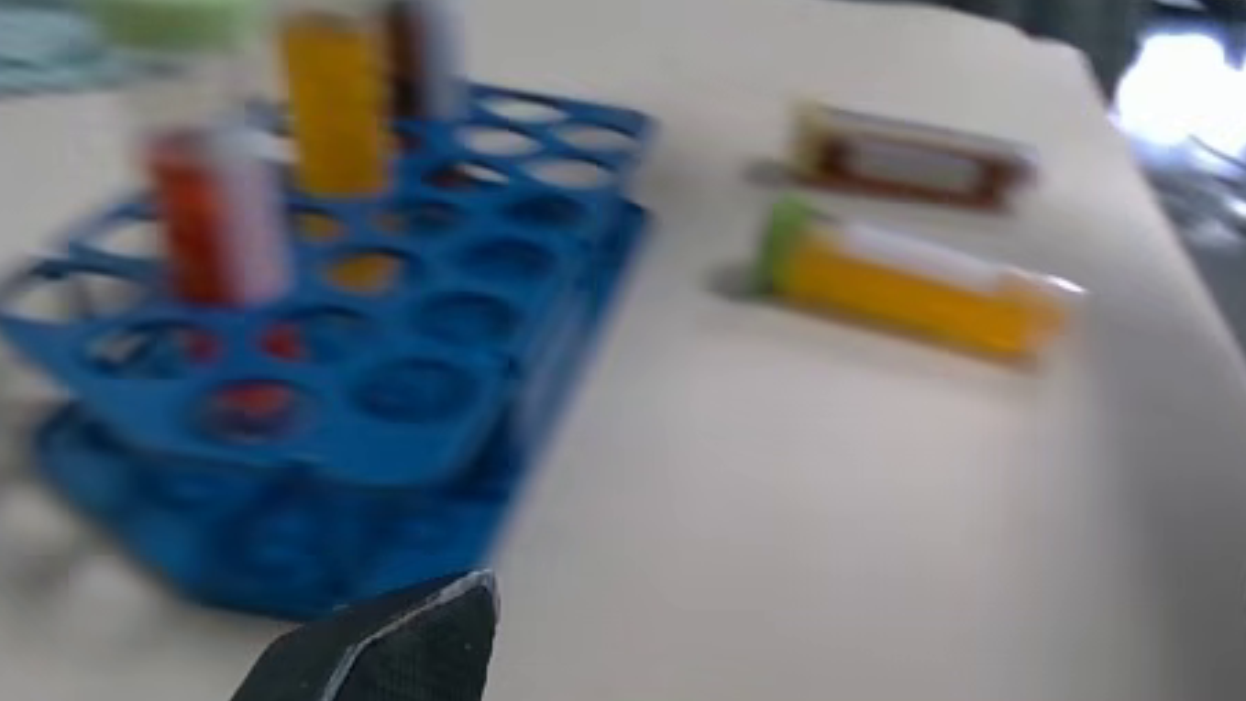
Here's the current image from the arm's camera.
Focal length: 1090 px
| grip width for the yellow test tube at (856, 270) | 32 mm |
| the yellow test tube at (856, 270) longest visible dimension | 109 mm |
